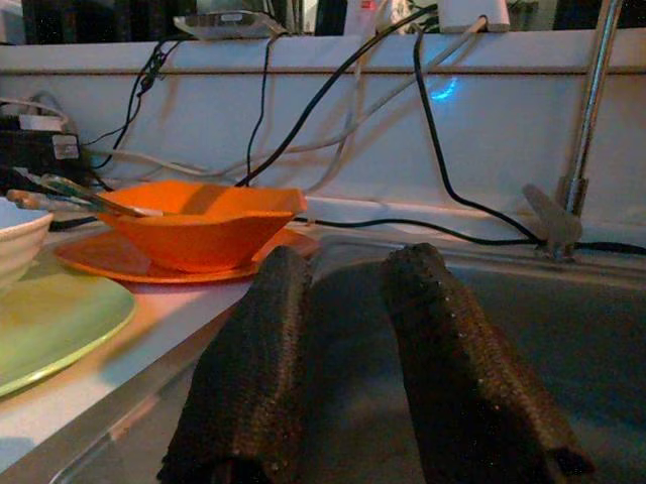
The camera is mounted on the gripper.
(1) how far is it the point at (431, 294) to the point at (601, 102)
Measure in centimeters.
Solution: 46.7 centimeters
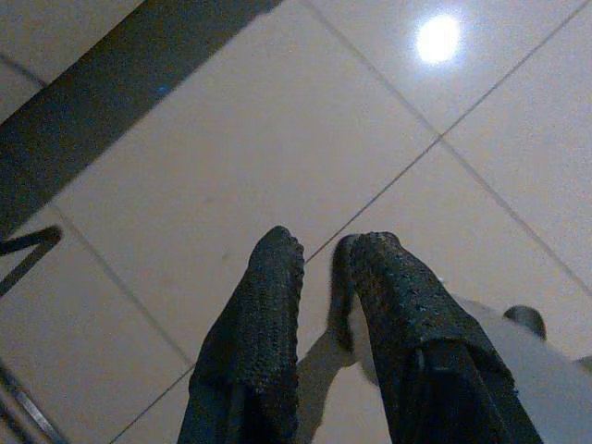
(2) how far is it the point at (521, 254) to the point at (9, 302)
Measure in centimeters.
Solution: 91.8 centimeters
